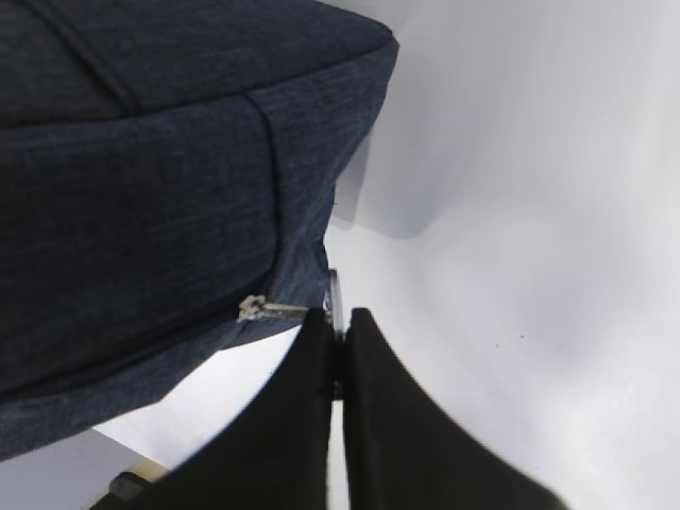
### Based on this photo, what's the distance between the surface at column 502, row 260 and the surface at column 248, row 430? No need to be exact. Write numbers in words.
seventeen centimetres

### Where along the depth axis is the surface at column 349, row 362, counting from the camera? No need to be exact. Write numbers in words.
ten centimetres

### Straight-line distance, the surface at column 446, row 322 to the surface at column 384, row 449? No need to be exact. Write numbers in words.
nineteen centimetres

